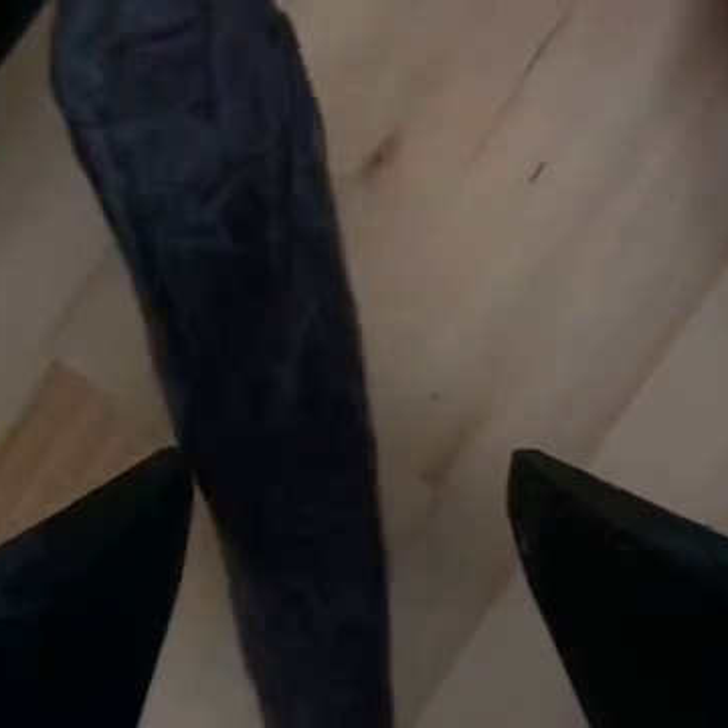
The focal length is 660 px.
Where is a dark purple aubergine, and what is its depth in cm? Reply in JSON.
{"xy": [239, 304], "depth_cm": 9.5}
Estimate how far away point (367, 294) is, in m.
0.117
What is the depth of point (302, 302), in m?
0.097
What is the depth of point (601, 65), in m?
0.120
